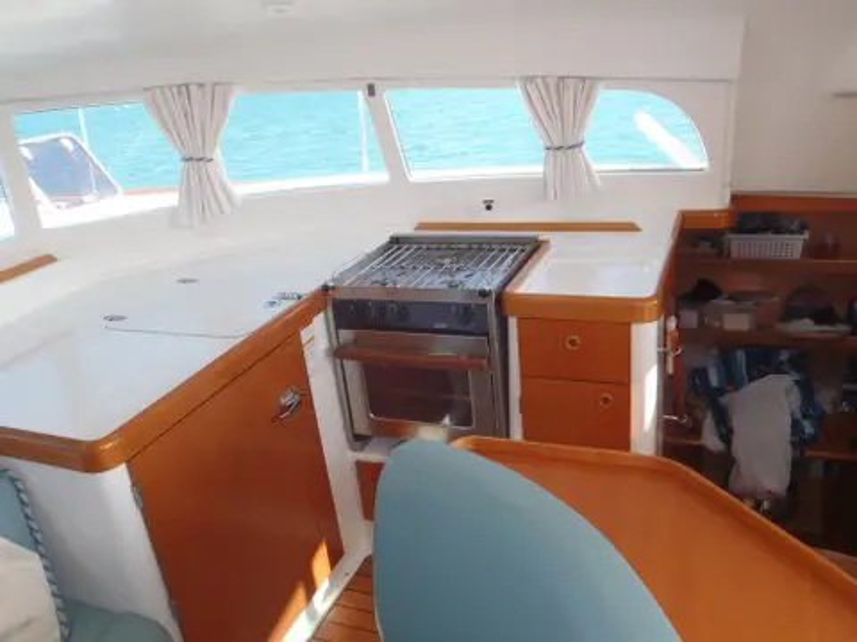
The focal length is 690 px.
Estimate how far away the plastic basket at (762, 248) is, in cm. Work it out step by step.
Opposite edges: (726, 246), (804, 246)
Actual size ≈ 27.9 cm
Apparent size = 804 - 726 = 78 px
Depth = focal length * actual size / apparent size = 690 * 27.9 / 78 = 246.8 cm
